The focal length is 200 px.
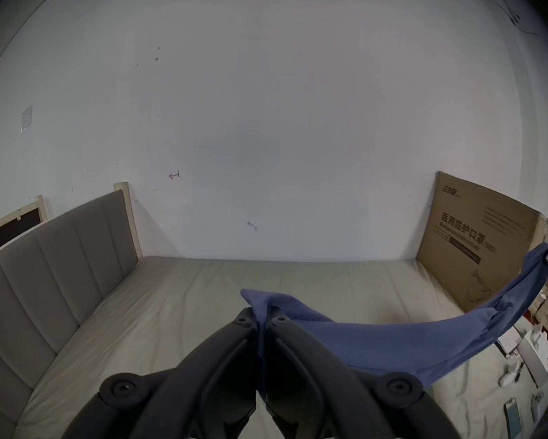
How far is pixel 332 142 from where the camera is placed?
71.1cm

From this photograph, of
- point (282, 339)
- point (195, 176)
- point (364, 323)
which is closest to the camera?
point (282, 339)

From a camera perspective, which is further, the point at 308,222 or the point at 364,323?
the point at 308,222

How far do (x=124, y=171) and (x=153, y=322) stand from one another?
0.676 meters

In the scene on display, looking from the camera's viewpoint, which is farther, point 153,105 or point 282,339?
point 153,105

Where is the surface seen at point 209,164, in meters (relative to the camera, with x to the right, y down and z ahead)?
(-0.253, -0.218, 0.731)

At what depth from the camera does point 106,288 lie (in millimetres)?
550

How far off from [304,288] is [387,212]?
51.8cm

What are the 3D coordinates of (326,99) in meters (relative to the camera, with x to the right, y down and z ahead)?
(0.206, -0.459, 0.650)

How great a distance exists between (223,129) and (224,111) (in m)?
0.069

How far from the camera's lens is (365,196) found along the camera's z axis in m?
0.790

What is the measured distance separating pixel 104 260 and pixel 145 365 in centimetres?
45.7

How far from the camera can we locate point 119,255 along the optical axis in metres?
0.660

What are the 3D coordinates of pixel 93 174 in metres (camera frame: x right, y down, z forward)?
(-0.922, -0.246, 0.707)

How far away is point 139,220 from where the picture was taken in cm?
80.3

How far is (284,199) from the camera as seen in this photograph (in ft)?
2.585

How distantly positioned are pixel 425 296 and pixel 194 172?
110.1cm

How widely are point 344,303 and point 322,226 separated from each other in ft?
1.111

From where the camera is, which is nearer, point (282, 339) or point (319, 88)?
point (282, 339)

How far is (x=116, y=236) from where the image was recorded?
2.144 ft

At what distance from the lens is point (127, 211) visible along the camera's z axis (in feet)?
2.439

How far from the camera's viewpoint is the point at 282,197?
0.785m

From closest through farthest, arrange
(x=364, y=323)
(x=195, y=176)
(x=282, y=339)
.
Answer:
(x=282, y=339) < (x=364, y=323) < (x=195, y=176)
